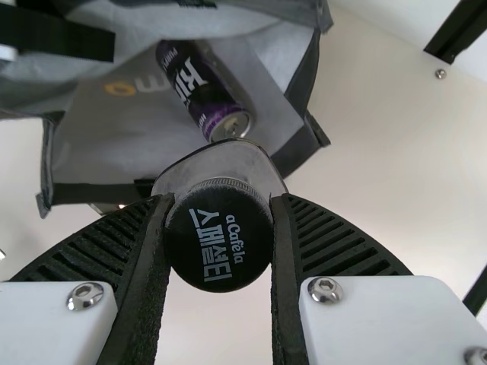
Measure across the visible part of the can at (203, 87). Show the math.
Actual size ≈ 4.8 cm
Opposite edges: (182, 101), (220, 77)
Apparent size = √((220 - 182)² + (101 - 77)²) = 45 px
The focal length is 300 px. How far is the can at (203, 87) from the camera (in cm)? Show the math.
Depth = focal length × actual size / apparent size = 300 × 4.8 / 45 = 32.0 cm
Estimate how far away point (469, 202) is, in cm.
35.6
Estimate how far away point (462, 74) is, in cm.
38.5
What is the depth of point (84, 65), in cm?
22.2
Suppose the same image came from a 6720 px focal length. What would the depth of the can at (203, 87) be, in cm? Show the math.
Depth = focal length × actual size / apparent size = 6720 × 4.8 / 45 = 716.8 cm
